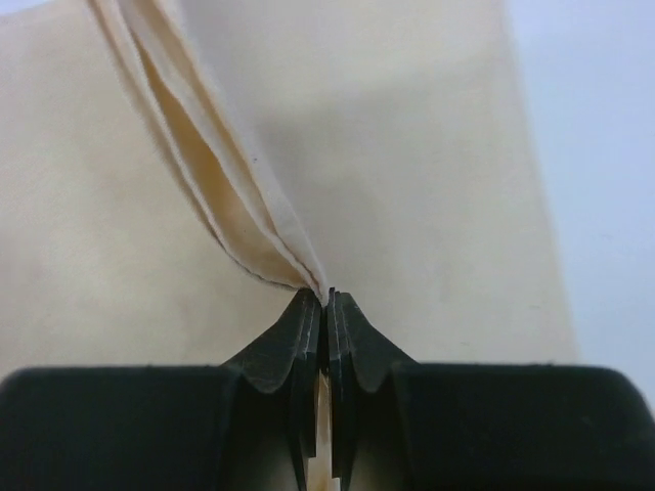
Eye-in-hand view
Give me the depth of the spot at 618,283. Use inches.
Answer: Estimated at 10.3 inches.
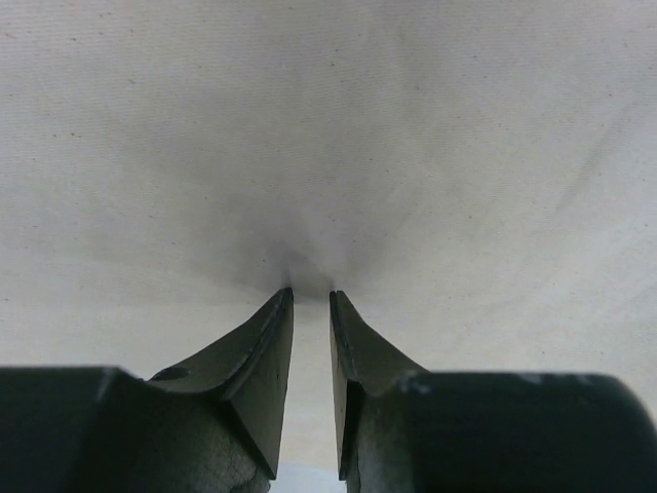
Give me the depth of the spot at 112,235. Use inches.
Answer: Estimated at 4.8 inches.
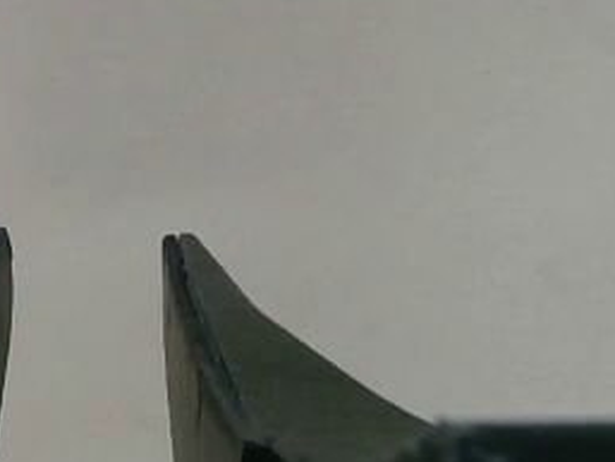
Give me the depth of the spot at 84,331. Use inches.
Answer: Estimated at 12.8 inches.
